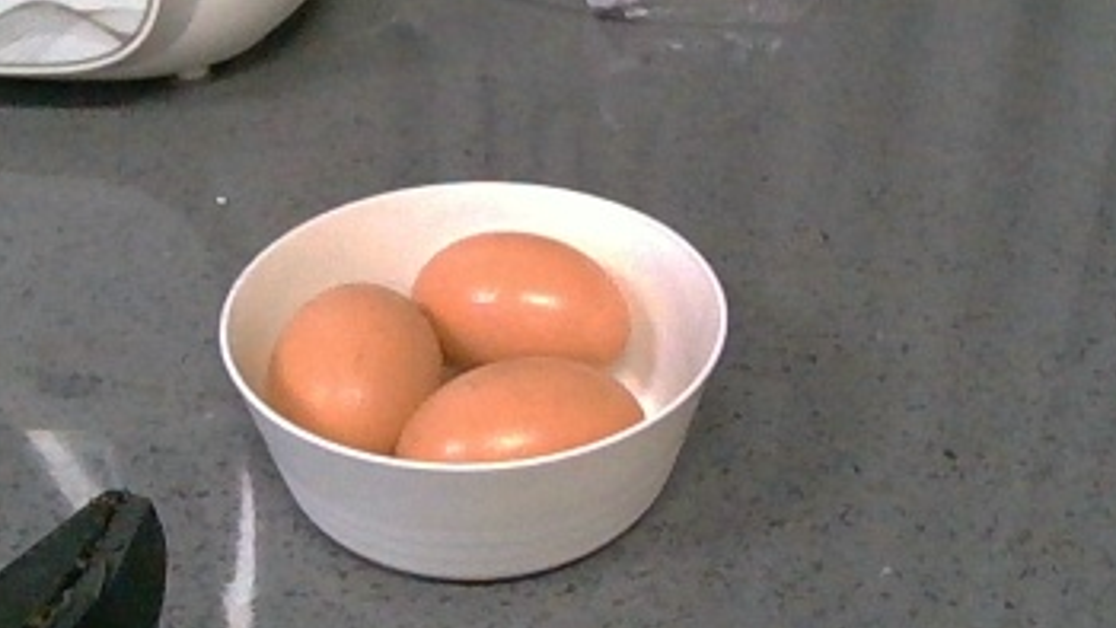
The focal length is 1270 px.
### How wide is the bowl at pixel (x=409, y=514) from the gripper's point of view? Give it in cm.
11.1 centimeters

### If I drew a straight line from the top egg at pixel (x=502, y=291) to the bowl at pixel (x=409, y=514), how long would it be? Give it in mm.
75 millimeters

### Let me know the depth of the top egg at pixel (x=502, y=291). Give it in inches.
12.7 inches

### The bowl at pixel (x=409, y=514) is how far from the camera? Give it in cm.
26.7 centimeters

